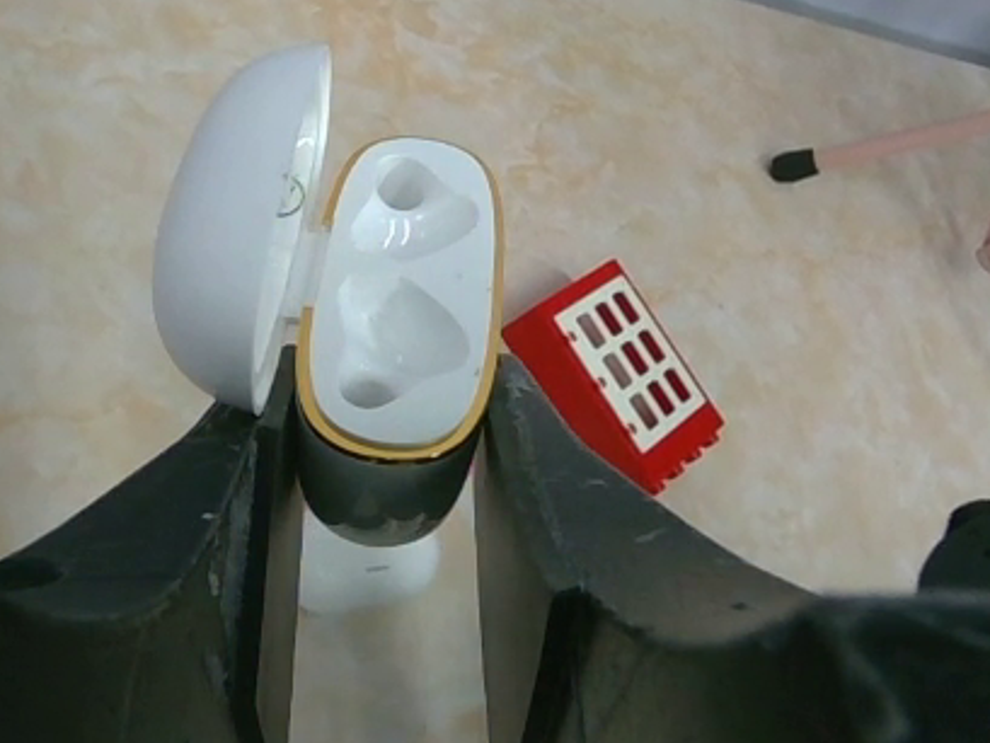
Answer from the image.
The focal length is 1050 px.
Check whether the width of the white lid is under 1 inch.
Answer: Yep
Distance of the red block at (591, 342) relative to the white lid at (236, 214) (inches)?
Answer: 15.4 inches
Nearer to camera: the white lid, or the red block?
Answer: The white lid
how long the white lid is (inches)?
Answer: 1.6 inches
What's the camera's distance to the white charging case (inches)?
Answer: 5.0 inches
